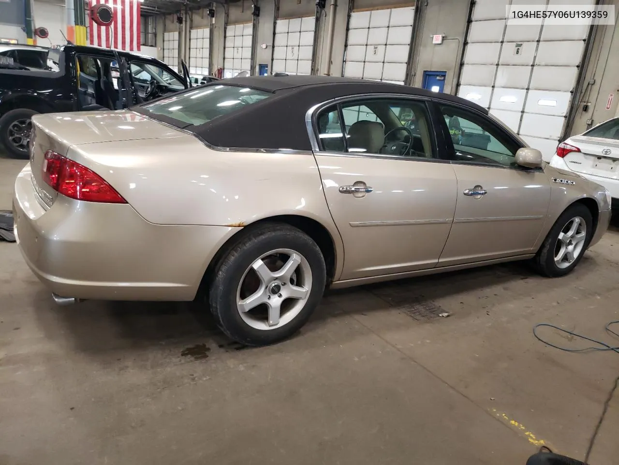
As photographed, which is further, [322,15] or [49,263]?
[322,15]

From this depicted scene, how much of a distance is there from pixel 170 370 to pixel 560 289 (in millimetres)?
3078

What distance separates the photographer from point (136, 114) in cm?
267

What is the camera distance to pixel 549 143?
8945 millimetres

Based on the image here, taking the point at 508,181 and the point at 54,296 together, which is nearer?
the point at 54,296

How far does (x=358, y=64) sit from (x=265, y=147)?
11.5 m

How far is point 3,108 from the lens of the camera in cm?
607

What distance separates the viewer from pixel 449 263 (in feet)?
9.96

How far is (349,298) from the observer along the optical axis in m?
3.08

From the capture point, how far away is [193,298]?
2.16 meters

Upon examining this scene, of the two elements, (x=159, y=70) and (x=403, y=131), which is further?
(x=159, y=70)

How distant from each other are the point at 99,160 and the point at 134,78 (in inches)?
228

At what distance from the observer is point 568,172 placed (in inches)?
145

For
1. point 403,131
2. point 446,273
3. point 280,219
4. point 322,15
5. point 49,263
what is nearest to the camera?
point 49,263

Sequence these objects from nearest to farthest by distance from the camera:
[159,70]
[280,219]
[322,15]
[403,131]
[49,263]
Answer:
[49,263]
[280,219]
[403,131]
[159,70]
[322,15]

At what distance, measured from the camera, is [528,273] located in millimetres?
3871

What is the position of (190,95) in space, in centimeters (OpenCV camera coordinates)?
(-77, -89, 289)

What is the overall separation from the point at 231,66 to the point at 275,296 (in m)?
18.2

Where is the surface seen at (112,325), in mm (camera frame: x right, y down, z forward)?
(-1083, 509, 2449)

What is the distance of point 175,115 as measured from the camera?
2539 mm

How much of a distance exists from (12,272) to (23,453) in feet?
5.63

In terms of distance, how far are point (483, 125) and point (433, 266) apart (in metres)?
1.06

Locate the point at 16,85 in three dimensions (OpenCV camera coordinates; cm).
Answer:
(-395, -198, 600)
